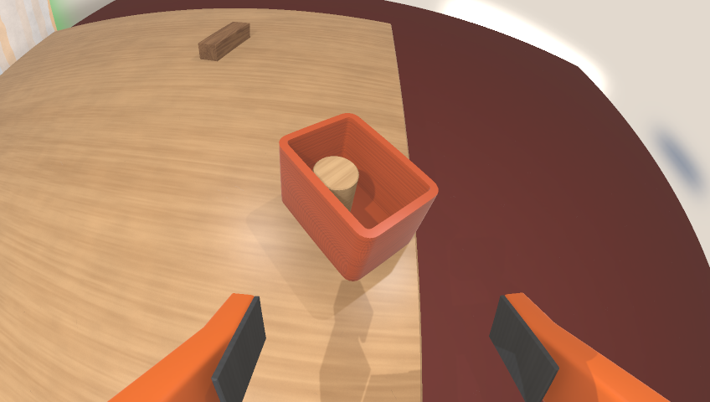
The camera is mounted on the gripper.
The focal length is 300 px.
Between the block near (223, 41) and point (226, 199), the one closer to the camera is point (226, 199).
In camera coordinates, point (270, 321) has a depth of nineteen centimetres.
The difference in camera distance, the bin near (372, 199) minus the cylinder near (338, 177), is six centimetres.
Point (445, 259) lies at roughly one hundred thirty-two centimetres from the camera.
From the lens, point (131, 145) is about twenty-six centimetres away.
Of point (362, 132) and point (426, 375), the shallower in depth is point (362, 132).
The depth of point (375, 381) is seventeen centimetres.
